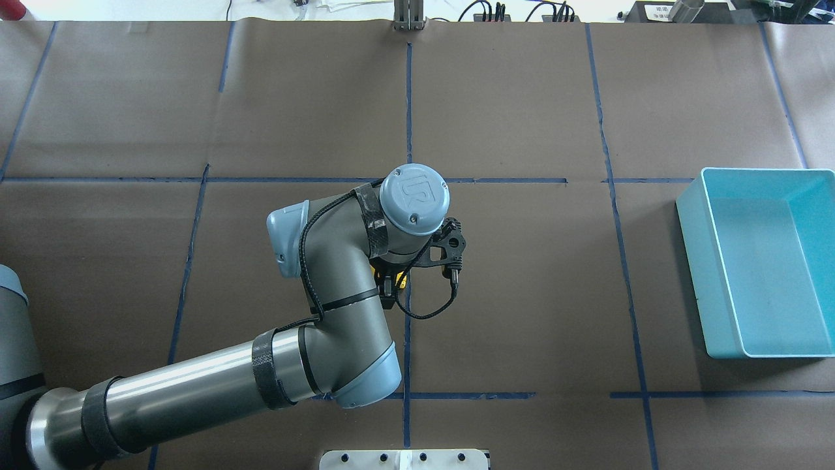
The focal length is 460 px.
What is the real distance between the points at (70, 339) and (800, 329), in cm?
126.8
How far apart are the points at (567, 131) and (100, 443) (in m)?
0.894
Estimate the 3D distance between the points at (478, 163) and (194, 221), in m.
0.557
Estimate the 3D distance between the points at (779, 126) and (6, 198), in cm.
154.5
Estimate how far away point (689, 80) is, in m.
0.987
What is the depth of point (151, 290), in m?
0.817
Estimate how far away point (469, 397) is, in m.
0.758
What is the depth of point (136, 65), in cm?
98.8
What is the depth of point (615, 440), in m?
0.735
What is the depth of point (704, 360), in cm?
78.6
